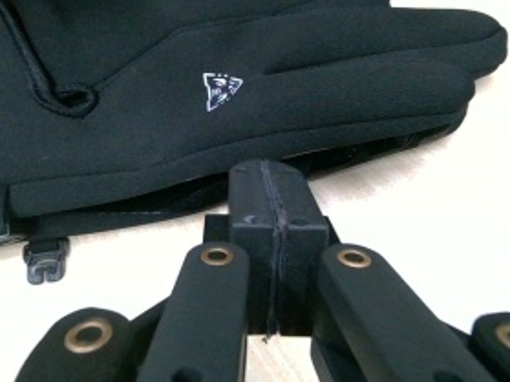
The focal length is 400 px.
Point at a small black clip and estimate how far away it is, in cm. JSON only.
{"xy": [46, 253], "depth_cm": 13.2}
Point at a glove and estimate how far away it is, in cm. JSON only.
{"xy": [79, 137], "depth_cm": 13.4}
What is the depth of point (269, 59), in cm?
14.1
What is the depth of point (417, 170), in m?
0.138
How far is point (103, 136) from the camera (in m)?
0.133
